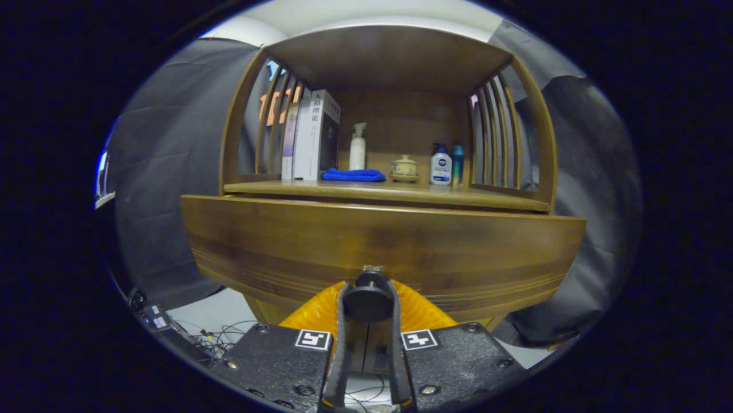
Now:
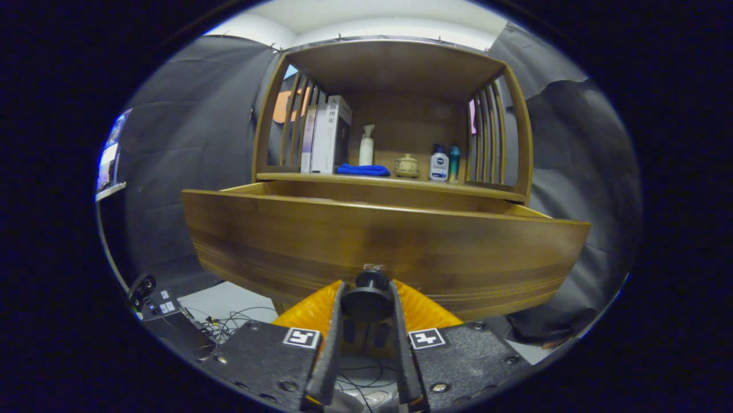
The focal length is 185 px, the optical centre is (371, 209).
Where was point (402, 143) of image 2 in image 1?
[398, 143]
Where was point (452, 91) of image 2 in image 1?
[453, 84]
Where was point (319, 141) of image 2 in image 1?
[302, 143]
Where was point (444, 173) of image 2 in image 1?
[447, 176]
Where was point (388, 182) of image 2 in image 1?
[382, 189]
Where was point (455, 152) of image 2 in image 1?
[458, 152]
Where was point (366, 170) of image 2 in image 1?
[357, 176]
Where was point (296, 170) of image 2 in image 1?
[277, 177]
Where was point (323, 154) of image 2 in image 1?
[307, 157]
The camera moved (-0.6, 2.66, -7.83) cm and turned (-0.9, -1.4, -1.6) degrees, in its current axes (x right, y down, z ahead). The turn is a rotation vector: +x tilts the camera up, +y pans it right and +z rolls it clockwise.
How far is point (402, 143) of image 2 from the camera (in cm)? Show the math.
Match in image 1: (398, 143)
Lens distortion: too large to triangulate
Estimated depth ≈ 60.4 cm
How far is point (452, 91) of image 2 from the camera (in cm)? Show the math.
Match in image 1: (453, 84)
Lens distortion: too large to triangulate
Estimated depth ≈ 45.4 cm
